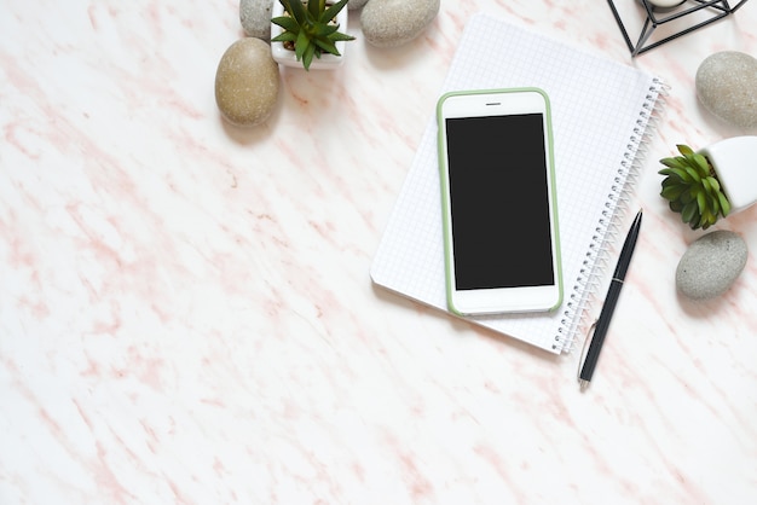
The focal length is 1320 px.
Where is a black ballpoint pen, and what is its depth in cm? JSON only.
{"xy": [610, 305], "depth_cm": 94.3}
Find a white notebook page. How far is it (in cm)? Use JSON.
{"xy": [579, 169], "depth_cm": 95.4}
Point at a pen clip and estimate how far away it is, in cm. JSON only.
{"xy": [584, 348], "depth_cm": 94.8}
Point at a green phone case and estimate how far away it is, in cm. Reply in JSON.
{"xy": [446, 189], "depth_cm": 94.4}
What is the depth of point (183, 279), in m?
0.954
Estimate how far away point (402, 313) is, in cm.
95.3
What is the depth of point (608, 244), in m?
0.953
